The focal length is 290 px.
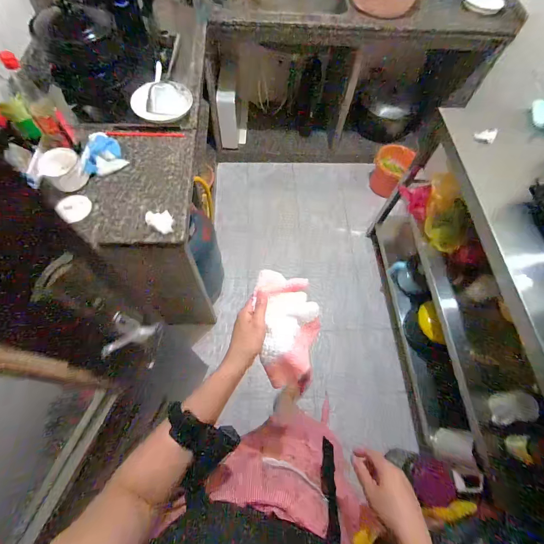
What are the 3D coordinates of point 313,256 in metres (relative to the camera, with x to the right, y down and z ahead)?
(0.257, -0.095, 1.806)

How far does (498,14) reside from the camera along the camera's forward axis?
136.2 centimetres

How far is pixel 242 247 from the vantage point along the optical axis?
6.259ft

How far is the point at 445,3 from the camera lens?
1508 millimetres

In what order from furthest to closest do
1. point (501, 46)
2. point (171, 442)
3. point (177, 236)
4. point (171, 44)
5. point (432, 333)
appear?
point (501, 46) > point (432, 333) > point (171, 44) > point (177, 236) > point (171, 442)

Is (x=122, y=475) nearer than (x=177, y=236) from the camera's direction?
Yes

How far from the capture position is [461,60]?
1.49m

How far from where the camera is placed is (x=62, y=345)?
16.71 inches

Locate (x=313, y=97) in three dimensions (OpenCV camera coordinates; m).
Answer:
(0.246, -1.027, 1.728)

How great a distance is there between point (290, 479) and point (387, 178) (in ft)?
5.67

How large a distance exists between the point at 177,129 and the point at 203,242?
0.41 metres

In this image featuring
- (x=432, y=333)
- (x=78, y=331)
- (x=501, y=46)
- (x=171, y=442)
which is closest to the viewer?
(x=171, y=442)

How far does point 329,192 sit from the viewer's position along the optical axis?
1.83 meters

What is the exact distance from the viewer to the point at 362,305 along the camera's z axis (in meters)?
1.69

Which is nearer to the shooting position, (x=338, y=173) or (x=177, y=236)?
(x=177, y=236)

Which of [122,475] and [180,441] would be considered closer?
[122,475]

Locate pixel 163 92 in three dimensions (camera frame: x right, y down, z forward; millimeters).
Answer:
(-331, -549, 896)

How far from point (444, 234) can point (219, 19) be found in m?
1.40

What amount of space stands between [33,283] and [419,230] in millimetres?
1287

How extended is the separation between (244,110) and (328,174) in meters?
0.64

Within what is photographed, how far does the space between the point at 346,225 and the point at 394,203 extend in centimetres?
34.8

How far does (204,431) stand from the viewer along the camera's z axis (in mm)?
394

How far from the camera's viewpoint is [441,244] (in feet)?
3.75
